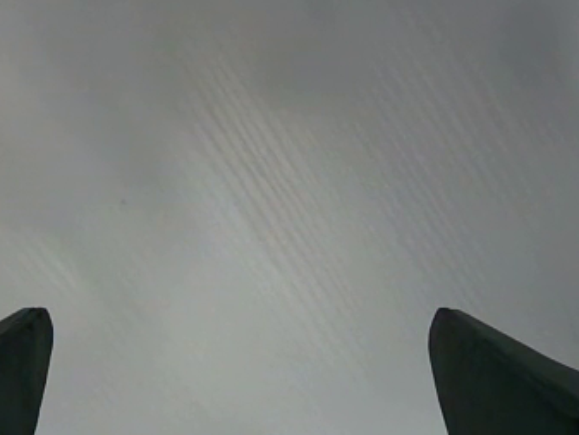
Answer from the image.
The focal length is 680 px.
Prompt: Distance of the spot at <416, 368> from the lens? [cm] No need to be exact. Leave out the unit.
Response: 24

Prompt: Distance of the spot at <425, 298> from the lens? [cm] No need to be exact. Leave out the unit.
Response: 23

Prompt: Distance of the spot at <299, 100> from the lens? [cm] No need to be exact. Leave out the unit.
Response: 21

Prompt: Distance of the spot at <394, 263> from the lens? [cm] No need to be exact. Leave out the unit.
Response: 23

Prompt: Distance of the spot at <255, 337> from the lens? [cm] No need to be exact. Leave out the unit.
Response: 25

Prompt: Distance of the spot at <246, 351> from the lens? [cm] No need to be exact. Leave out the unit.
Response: 25

